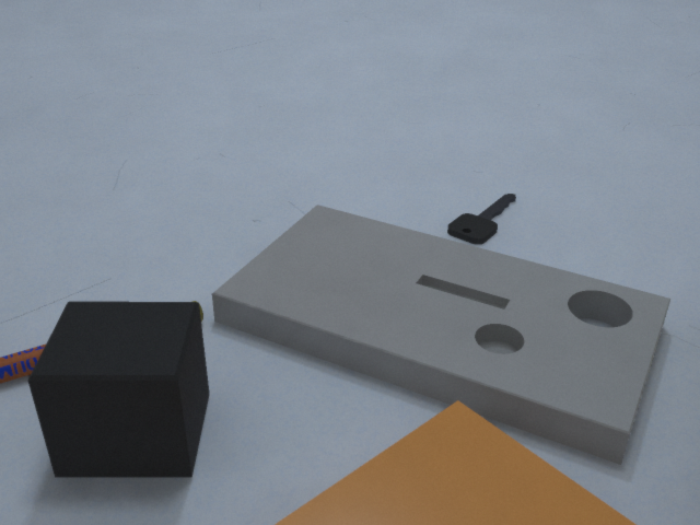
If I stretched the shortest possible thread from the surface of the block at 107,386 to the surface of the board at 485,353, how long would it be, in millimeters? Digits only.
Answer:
35
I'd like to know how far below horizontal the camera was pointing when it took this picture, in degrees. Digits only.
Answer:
33
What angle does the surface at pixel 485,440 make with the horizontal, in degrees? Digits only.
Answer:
0
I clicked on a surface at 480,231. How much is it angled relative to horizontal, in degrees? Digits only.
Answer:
1
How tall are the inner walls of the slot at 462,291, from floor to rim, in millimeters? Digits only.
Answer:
4
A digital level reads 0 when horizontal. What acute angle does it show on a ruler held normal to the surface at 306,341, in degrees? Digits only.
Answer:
0
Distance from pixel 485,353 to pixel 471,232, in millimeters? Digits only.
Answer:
99
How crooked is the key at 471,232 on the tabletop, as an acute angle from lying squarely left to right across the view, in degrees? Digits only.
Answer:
53
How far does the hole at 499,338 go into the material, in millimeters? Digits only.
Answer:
8
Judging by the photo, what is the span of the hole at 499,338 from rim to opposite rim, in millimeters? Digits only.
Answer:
17
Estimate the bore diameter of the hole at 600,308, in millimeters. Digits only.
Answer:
23
